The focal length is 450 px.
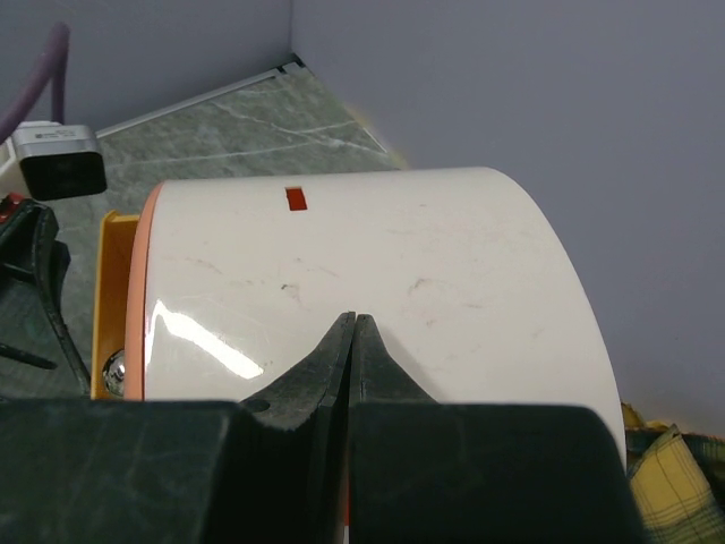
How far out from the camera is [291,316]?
0.15m

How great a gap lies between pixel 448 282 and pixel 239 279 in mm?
76

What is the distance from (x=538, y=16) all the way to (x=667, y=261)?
20.3 centimetres

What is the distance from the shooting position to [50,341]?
0.23 m

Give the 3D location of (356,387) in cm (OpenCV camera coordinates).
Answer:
(-0.3, 2.3, 8.6)

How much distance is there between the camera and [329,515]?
70 mm

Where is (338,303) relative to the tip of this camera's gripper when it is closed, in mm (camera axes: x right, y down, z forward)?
(-6, -7, 9)

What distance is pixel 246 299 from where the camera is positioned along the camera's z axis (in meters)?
0.15

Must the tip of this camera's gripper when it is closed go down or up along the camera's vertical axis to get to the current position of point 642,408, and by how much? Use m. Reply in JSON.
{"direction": "down", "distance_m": 0.107}

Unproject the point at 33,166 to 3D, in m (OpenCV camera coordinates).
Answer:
(-0.193, -0.059, 0.251)

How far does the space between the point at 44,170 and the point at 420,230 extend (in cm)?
22.9

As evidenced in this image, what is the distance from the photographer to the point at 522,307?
163 mm

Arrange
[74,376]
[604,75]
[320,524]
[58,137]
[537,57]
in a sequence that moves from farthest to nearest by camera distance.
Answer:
[537,57], [604,75], [58,137], [74,376], [320,524]

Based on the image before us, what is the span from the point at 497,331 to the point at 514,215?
5.8 cm

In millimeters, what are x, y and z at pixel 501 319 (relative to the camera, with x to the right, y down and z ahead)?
(47, 18, 160)

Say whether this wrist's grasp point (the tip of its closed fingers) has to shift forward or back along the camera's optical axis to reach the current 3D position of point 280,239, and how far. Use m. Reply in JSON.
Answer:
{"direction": "forward", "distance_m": 0.022}

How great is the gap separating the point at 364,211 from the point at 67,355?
0.17 metres

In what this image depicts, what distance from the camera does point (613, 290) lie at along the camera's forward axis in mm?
376

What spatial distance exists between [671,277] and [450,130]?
9.32 inches

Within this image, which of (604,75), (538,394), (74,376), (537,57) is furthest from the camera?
(537,57)

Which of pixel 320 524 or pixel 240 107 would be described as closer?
pixel 320 524

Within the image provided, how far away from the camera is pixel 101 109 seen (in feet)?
1.69

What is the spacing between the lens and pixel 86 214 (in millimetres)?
444

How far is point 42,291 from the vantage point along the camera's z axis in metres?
0.23

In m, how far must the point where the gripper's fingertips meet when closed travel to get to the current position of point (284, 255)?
0.04

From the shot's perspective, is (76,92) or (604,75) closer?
(604,75)

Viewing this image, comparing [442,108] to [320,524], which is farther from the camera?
[442,108]
